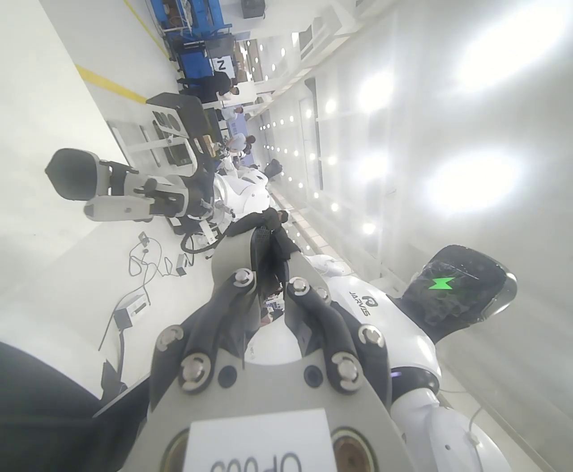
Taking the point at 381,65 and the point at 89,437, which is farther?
the point at 381,65

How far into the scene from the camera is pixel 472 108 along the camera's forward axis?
310.4 cm

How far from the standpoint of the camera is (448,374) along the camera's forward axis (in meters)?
4.202

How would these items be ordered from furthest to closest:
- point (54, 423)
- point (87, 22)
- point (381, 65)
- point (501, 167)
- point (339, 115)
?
point (339, 115)
point (381, 65)
point (501, 167)
point (87, 22)
point (54, 423)

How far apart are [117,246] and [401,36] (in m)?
5.601

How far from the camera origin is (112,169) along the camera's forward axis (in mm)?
237

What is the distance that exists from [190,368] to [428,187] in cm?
497.9

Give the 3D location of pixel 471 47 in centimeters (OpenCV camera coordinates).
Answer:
(292.2, -279.6, 297.7)

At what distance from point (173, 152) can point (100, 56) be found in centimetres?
119.9

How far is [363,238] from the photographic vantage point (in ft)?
18.851

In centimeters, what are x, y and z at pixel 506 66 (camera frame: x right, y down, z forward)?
(317.5, -231.0, 273.3)

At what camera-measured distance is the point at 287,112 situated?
706.9 centimetres

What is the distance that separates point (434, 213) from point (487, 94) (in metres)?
1.927

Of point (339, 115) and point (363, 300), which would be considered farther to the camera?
point (339, 115)

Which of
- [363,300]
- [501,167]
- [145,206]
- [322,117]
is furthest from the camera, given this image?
[322,117]

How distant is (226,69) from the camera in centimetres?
509.0

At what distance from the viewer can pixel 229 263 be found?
115mm

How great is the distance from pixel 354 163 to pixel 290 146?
2.935m

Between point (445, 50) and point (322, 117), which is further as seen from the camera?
point (322, 117)

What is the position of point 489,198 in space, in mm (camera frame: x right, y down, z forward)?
(3410, -580, 3179)

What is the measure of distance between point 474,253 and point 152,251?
2.189m

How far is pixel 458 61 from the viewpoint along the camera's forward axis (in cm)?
312.5

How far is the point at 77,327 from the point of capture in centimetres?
102.6
